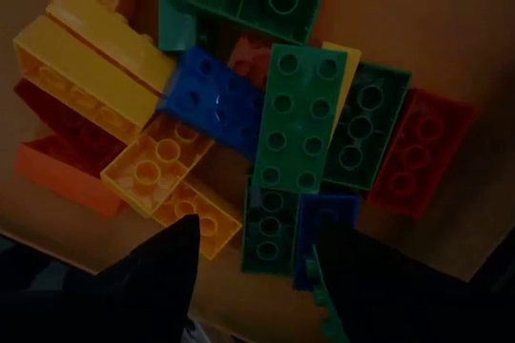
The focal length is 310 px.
On the horizontal interval spanning the centers of the green brick at pixel (306, 68) and the blue brick at pixel (211, 99), which end, right or left, is the blue brick at pixel (211, 99) at? Answer in JSON.
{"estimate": "left"}
Pick the item nearer the photo's right edge: the blue brick at pixel (211, 99) or the green brick at pixel (306, 68)? Answer in JSON.
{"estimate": "the green brick"}
